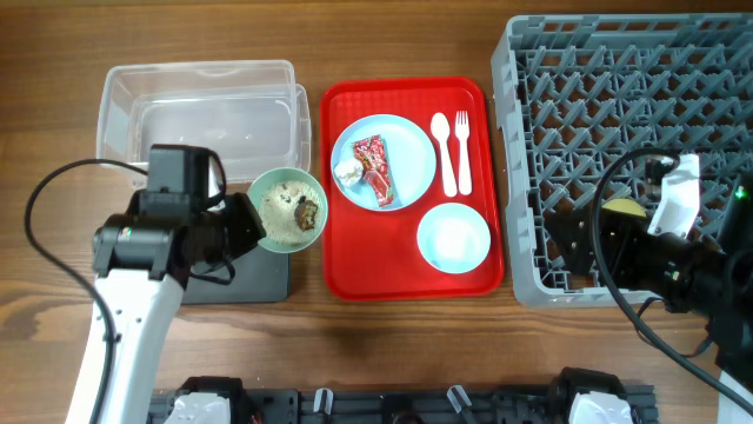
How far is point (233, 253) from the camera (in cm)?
65.3
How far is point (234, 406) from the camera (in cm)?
69.3
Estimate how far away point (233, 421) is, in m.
0.69
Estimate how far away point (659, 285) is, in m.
0.47
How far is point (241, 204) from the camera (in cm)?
65.0
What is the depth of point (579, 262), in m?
0.50
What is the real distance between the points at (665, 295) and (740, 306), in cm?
10.1
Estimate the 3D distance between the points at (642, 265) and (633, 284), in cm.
2.9
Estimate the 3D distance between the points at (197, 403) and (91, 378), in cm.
24.2
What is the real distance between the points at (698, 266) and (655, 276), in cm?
3.5
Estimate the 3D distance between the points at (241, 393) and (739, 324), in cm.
56.6
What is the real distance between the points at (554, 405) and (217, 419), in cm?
43.5
